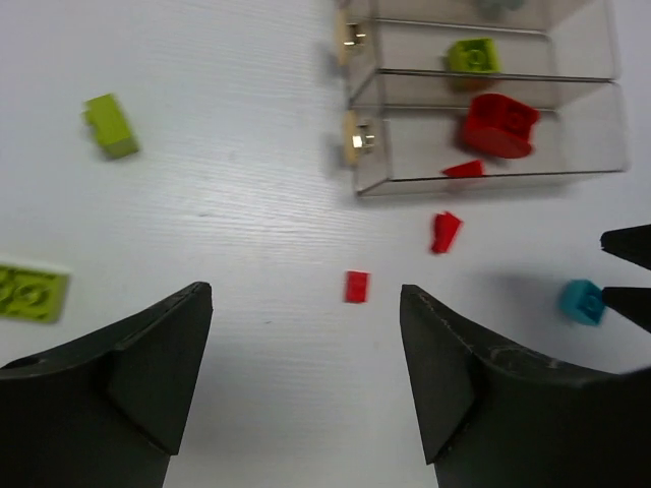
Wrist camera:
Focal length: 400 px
To get to the spot where the cyan brick at (x=582, y=301) is, the yellow-green brick at (x=473, y=53) should go, by the camera's axes, 103 mm right, 220 mm down and 10 mm forward.
In this shot, the vertical image direction of the cyan brick at (x=582, y=301) with respect to the red brick at (x=498, y=124) is down.
the way the red brick at (x=498, y=124) has to move sideways to be horizontally centred in the shot: left.
